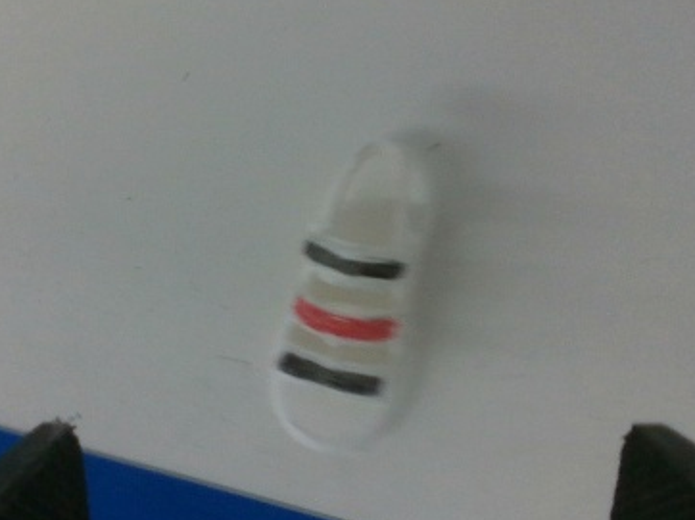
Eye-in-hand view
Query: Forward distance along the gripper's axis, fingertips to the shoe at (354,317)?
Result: Approximately 20.7 cm
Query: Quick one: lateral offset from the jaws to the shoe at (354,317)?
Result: Right 1.4 cm
